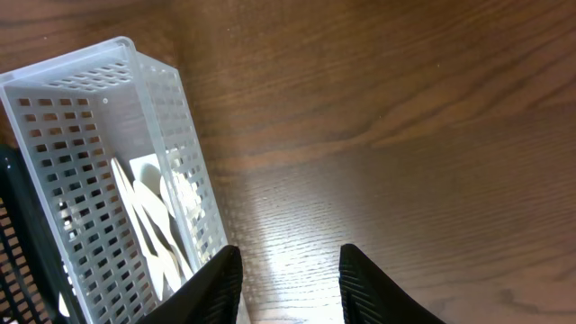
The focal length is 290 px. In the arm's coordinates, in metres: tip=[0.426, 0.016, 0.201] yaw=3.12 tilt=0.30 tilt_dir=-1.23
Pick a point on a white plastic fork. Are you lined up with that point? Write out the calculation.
White plastic fork: pixel (153, 260)
Going straight down, the gripper lands at: (308, 163)
Gap right in the picture: about -0.176 m
Gap up in the picture: about -0.117 m
Picture right, in the arm's axes = (cos(yaw), sin(yaw)) = (cos(3.12), sin(3.12)) = (-1.000, 0.022)
Picture up, in the arm's axes = (-sin(yaw), cos(yaw)) = (-0.022, -1.000)
Move = gap right * picture right + gap up * picture up = -0.176 * (-1.000, 0.022) + (-0.117) * (-0.022, -1.000) = (0.179, 0.113) m
Goal = tip + move = (0.426, 0.016) + (0.179, 0.113) = (0.605, 0.129) m
Distance to move = sqrt(0.179^2 + 0.113^2) = 0.212 m
Lined up (within 0.02 m)? 0.212 >= 0.02, so no
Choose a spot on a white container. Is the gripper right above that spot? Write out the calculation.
White container: pixel (94, 102)
Going straight down, the gripper lands at: (308, 163)
Gap right in the picture: about -0.231 m
Gap up in the picture: about 0.063 m
Picture right, in the arm's axes = (cos(yaw), sin(yaw)) = (cos(3.12), sin(3.12)) = (-1.000, 0.022)
Picture up, in the arm's axes = (-sin(yaw), cos(yaw)) = (-0.022, -1.000)
Move = gap right * picture right + gap up * picture up = -0.231 * (-1.000, 0.022) + 0.063 * (-0.022, -1.000) = (0.230, -0.068) m
Goal = tip + move = (0.426, 0.016) + (0.230, -0.068) = (0.656, -0.052) m
Distance to move = sqrt(0.230^2 + (-0.068)^2) = 0.240 m
Lined up (within 0.02 m)? 0.240 >= 0.02, so no
